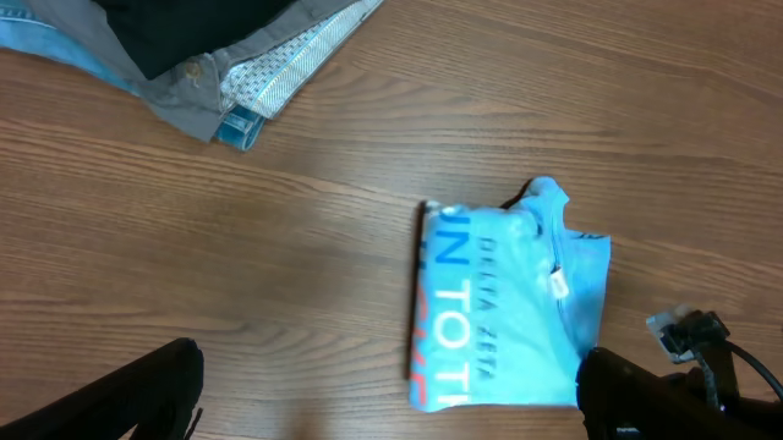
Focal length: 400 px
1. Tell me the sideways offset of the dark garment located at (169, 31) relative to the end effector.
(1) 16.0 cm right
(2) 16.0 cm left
(2)
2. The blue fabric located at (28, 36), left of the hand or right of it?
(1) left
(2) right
(1)
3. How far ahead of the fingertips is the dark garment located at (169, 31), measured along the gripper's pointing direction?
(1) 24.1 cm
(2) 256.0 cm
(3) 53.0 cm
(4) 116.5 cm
(1)
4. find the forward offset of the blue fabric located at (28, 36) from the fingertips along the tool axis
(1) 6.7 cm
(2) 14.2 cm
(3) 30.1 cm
(3)
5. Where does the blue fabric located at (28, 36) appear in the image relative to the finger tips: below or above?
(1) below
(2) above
(2)
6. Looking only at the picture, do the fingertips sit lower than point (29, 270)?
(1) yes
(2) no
(1)
